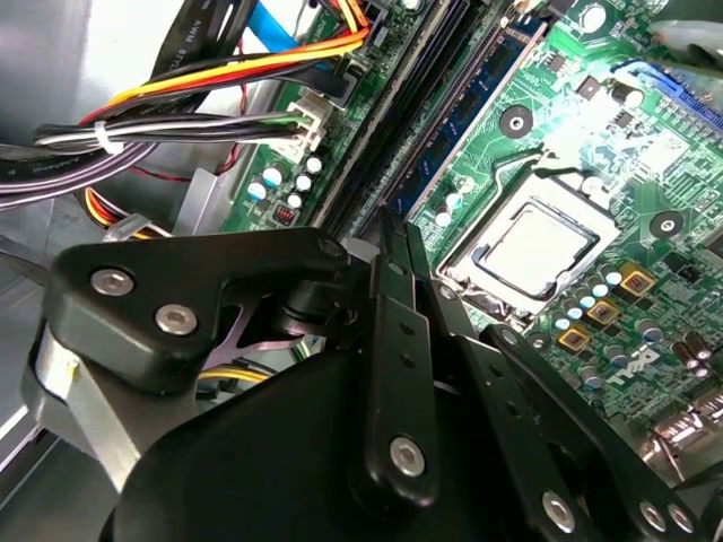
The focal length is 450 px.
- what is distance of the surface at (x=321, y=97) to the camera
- 16.2 centimeters.
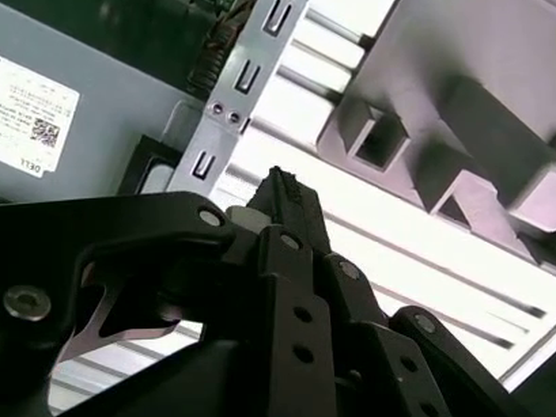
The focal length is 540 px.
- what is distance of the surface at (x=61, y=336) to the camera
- 7.1 centimeters.
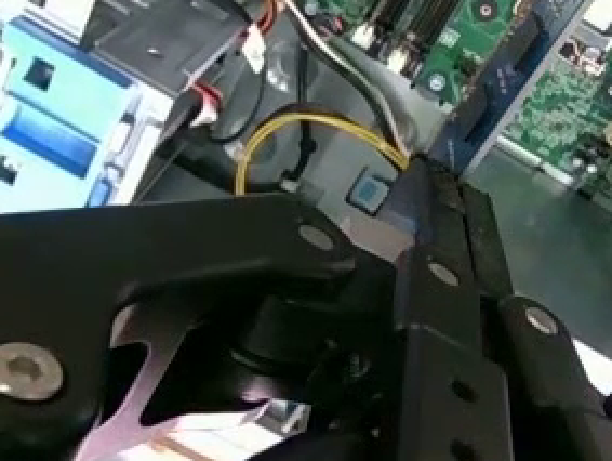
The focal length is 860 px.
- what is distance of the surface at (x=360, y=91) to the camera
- 44.4 centimeters.
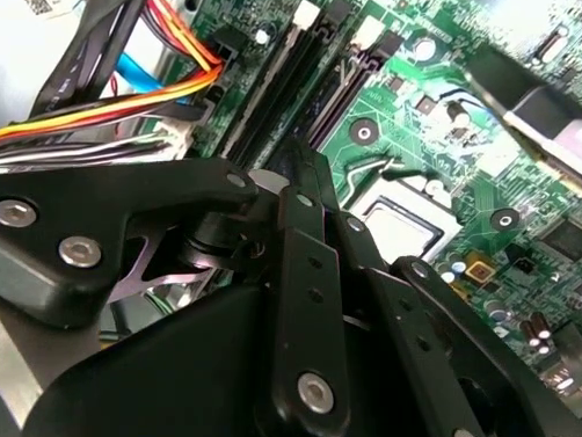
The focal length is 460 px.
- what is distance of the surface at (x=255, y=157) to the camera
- 19.5 centimeters.
